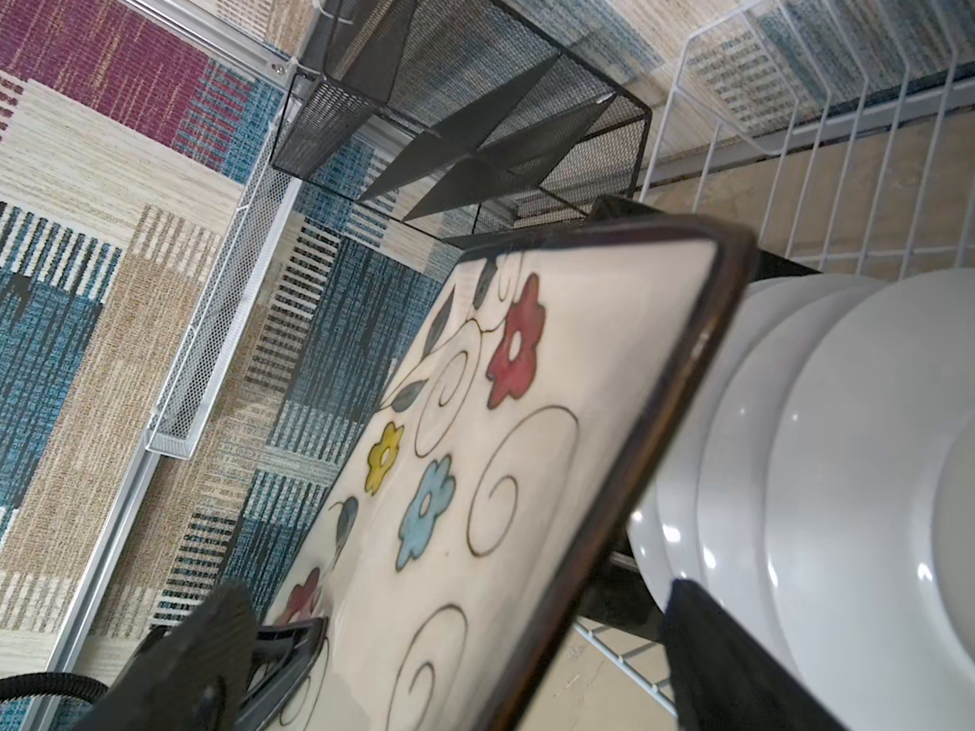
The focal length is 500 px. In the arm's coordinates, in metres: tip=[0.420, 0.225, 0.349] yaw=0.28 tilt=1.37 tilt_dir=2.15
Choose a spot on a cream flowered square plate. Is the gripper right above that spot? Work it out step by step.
Cream flowered square plate: at (404, 671)
Going straight down, the gripper lands at: (903, 701)
Gap right in the image ≈ -0.048 m
Gap up in the image ≈ -0.001 m
Image right, in the arm's axes = (cos(yaw), sin(yaw)) = (cos(0.28), sin(0.28)) = (0.961, 0.276)
Image up, in the arm's axes = (-sin(yaw), cos(yaw)) = (-0.276, 0.961)
Move = gap right × image right + gap up × image up = -0.048 × (0.961, 0.276) + (-0.001) × (-0.276, 0.961) = (-0.046, -0.014) m
Target = tip + move = (0.420, 0.225) + (-0.046, -0.014) = (0.374, 0.211) m
Distance to move = √((-0.046)² + (-0.014)²) = 0.048 m
Lined up (within 0.02 m)? 0.048 ≥ 0.02, so no
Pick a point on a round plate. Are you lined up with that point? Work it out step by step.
Round plate: at (973, 495)
Going straight down, the gripper lands at: (903, 701)
Gap right in the image ≈ 0.052 m
Gap up in the image ≈ 0.050 m
Image right, in the arm's axes = (cos(yaw), sin(yaw)) = (cos(0.28), sin(0.28)) = (0.961, 0.276)
Image up, in the arm's axes = (-sin(yaw), cos(yaw)) = (-0.276, 0.961)
Move = gap right × image right + gap up × image up = 0.052 × (0.961, 0.276) + 0.050 × (-0.276, 0.961) = (0.036, 0.062) m
Target = tip + move = (0.420, 0.225) + (0.036, 0.062) = (0.456, 0.287) m
Distance to move = √(0.036² + 0.062²) = 0.072 m
Lined up (within 0.02 m)? 0.072 ≥ 0.02, so no
